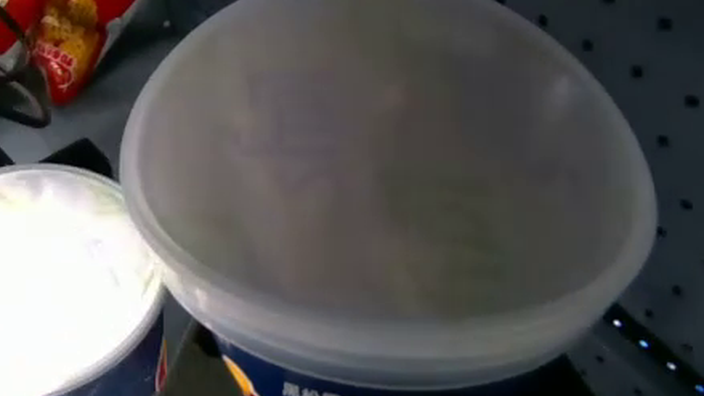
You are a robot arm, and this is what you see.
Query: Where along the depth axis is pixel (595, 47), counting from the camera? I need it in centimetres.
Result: 24.8 centimetres.
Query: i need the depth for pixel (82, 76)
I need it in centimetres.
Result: Around 47.0 centimetres.
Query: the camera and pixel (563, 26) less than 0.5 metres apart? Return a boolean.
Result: true
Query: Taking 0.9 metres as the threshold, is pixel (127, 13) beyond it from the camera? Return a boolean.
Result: false
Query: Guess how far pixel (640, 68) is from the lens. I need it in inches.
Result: Somewhere near 9.6 inches.
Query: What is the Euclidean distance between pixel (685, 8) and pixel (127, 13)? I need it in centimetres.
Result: The distance is about 44.0 centimetres.
